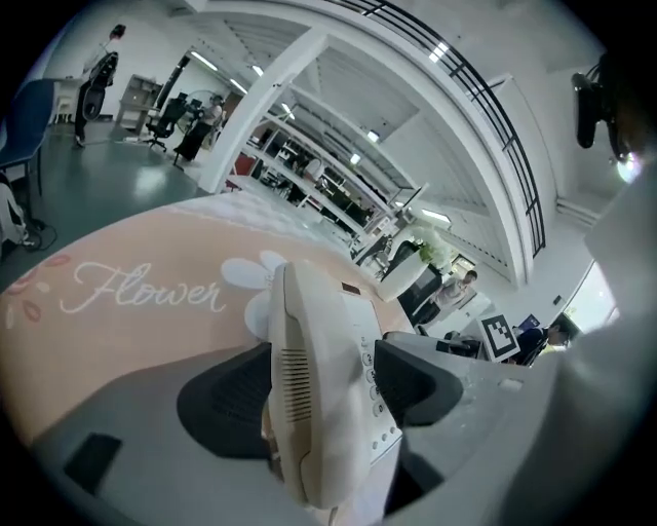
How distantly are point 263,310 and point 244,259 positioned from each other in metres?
0.092

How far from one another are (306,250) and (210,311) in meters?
0.289

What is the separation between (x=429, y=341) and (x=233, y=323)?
216 millimetres

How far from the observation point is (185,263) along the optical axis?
144 mm

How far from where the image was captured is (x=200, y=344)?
103 mm

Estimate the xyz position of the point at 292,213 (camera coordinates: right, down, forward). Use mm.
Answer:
(-450, -672, 1914)

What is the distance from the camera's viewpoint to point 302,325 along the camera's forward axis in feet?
0.334

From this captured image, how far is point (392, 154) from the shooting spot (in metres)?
3.037

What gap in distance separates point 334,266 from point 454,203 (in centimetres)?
364.0

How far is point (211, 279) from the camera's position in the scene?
0.158 m

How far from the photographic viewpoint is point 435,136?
62.65 inches

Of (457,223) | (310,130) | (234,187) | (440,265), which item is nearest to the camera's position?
(440,265)

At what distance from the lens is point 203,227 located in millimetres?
206

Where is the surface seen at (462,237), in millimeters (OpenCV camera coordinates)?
(3883, -791, 3593)

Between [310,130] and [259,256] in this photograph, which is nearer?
[259,256]

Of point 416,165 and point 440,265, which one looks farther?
point 416,165

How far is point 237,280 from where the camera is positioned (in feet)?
0.605
